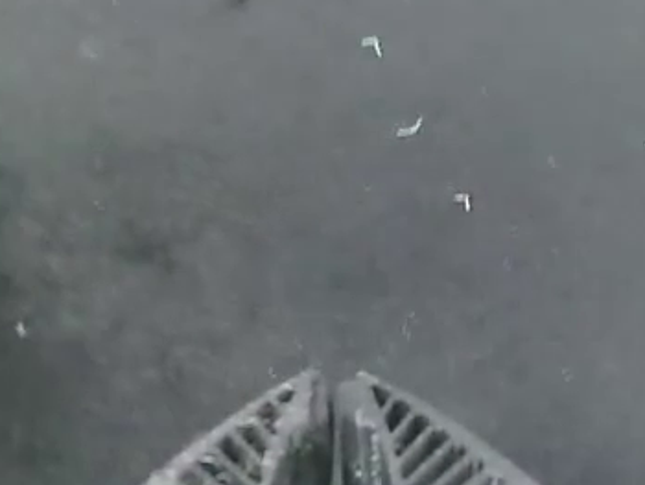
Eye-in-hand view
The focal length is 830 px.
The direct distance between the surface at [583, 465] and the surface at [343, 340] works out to 6 cm.
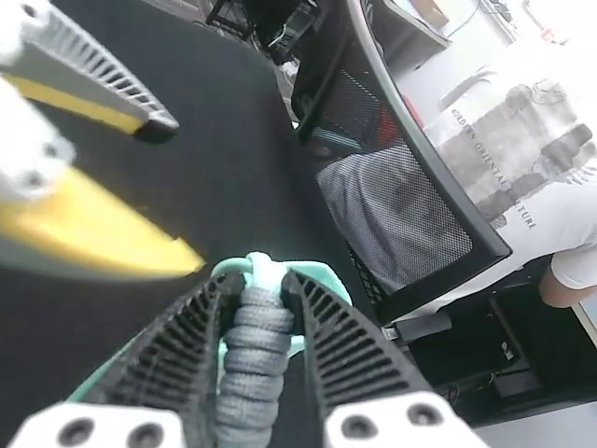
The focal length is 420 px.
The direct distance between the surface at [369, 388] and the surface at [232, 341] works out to 5 cm.
